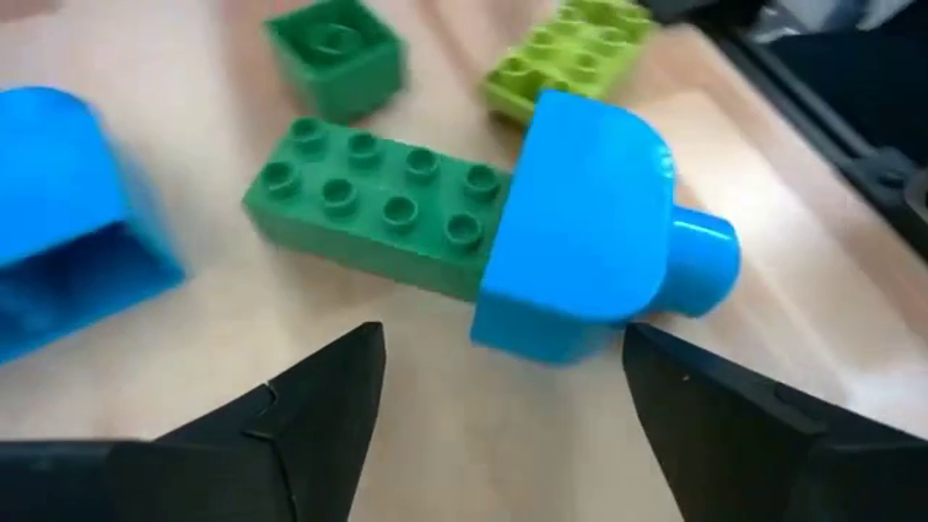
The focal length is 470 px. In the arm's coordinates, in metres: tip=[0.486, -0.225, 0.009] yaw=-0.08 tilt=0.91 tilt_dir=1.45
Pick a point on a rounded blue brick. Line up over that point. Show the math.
Rounded blue brick: pixel (580, 268)
Going straight down, the gripper lands at: (510, 347)
Offset right in the image ≈ 0.011 m
Offset up in the image ≈ 0.005 m
Image right, in the arm's axes = (cos(yaw), sin(yaw)) = (cos(-0.08), sin(-0.08)) = (0.997, -0.080)
Image up, in the arm's axes = (-sin(yaw), cos(yaw)) = (0.080, 0.997)
Move = offset right × image right + offset up × image up = 0.011 × (0.997, -0.080) + 0.005 × (0.080, 0.997) = (0.011, 0.004) m
Goal = tip + move = (0.486, -0.225) + (0.011, 0.004) = (0.497, -0.221) m
Distance to move = √(0.011² + 0.004²) = 0.012 m
Lined up already (within 0.02 m)? 0.012 < 0.02, so yes
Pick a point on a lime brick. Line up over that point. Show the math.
Lime brick: pixel (573, 51)
Going straight down, the gripper lands at: (510, 347)
Offset right in the image ≈ 0.023 m
Offset up in the image ≈ 0.096 m
Image right, in the arm's axes = (cos(yaw), sin(yaw)) = (cos(-0.08), sin(-0.08)) = (0.997, -0.080)
Image up, in the arm's axes = (-sin(yaw), cos(yaw)) = (0.080, 0.997)
Move = offset right × image right + offset up × image up = 0.023 × (0.997, -0.080) + 0.096 × (0.080, 0.997) = (0.031, 0.094) m
Goal = tip + move = (0.486, -0.225) + (0.031, 0.094) = (0.517, -0.131) m
Distance to move = √(0.031² + 0.094²) = 0.099 m
Lined up already (within 0.02 m)? 0.099 ≥ 0.02, so no
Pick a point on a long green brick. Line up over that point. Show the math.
Long green brick: pixel (380, 205)
Going straight down, the gripper lands at: (510, 347)
Offset right in the image ≈ -0.032 m
Offset up in the image ≈ 0.034 m
Image right, in the arm's axes = (cos(yaw), sin(yaw)) = (cos(-0.08), sin(-0.08)) = (0.997, -0.080)
Image up, in the arm's axes = (-sin(yaw), cos(yaw)) = (0.080, 0.997)
Move = offset right × image right + offset up × image up = -0.032 × (0.997, -0.080) + 0.034 × (0.080, 0.997) = (-0.029, 0.036) m
Goal = tip + move = (0.486, -0.225) + (-0.029, 0.036) = (0.457, -0.189) m
Distance to move = √((-0.029)² + 0.036²) = 0.046 m
Lined up already (within 0.02 m)? 0.046 ≥ 0.02, so no
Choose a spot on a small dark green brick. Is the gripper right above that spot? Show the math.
Small dark green brick: pixel (335, 54)
Going straight down, the gripper lands at: (510, 347)
Offset right in the image ≈ -0.050 m
Offset up in the image ≈ 0.087 m
Image right, in the arm's axes = (cos(yaw), sin(yaw)) = (cos(-0.08), sin(-0.08)) = (0.997, -0.080)
Image up, in the arm's axes = (-sin(yaw), cos(yaw)) = (0.080, 0.997)
Move = offset right × image right + offset up × image up = -0.050 × (0.997, -0.080) + 0.087 × (0.080, 0.997) = (-0.043, 0.091) m
Goal = tip + move = (0.486, -0.225) + (-0.043, 0.091) = (0.443, -0.134) m
Distance to move = √((-0.043)² + 0.091²) = 0.101 m
Lined up (within 0.02 m)? 0.101 ≥ 0.02, so no
